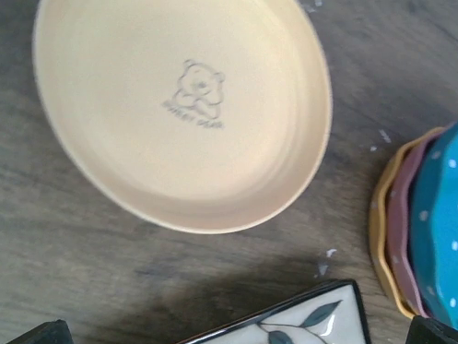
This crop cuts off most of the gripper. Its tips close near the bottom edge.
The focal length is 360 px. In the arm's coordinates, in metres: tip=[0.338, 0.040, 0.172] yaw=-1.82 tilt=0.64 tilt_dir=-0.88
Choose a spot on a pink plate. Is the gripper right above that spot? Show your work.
Pink plate: at (398, 208)
Spot straight below the gripper: (143, 278)
Gap right in the image ≈ 0.190 m
Gap up in the image ≈ 0.047 m
Image right, in the arm's axes = (cos(yaw), sin(yaw)) = (cos(-1.82), sin(-1.82)) = (-0.247, -0.969)
Image up, in the arm's axes = (-sin(yaw), cos(yaw)) = (0.969, -0.247)
Move = gap right * image right + gap up * image up = 0.190 * (-0.247, -0.969) + 0.047 * (0.969, -0.247) = (-0.001, -0.196) m
New position = tip + move = (0.338, 0.040) + (-0.001, -0.196) = (0.337, -0.156) m
Distance to move = sqrt((-0.001)^2 + (-0.196)^2) = 0.196 m
Lined up (within 0.02 m)? 0.196 >= 0.02, so no
